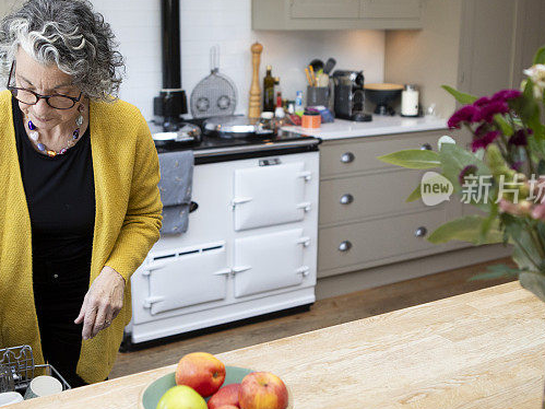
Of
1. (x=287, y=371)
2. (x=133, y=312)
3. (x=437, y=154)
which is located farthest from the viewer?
(x=133, y=312)

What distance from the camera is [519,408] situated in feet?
3.99

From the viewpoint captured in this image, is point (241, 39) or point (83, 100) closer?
point (83, 100)

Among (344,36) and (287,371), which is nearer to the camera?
(287,371)

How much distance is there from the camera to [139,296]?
3374mm

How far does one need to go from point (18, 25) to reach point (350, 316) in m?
2.74

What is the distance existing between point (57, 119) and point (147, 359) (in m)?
1.90

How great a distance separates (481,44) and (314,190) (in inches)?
58.9

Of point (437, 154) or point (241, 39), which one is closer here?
point (437, 154)

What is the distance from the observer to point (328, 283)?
13.8 ft

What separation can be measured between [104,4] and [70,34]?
2.24 metres

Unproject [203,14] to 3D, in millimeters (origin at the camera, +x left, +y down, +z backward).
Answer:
(380, -1047, -4033)

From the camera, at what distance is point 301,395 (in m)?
1.23

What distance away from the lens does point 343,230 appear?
4.09m

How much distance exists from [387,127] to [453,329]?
2699mm

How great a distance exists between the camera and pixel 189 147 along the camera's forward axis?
3405 mm

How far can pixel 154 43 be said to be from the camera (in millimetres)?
3896

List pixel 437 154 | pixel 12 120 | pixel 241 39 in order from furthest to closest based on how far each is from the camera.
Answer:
pixel 241 39, pixel 12 120, pixel 437 154

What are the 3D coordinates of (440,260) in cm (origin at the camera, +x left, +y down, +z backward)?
(-104, 35, -467)

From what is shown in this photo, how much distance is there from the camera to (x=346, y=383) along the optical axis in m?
1.28

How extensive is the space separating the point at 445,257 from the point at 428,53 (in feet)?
4.16

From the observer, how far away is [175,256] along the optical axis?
3.42 metres

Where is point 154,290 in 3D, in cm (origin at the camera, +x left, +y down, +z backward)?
(55, 40, -340)
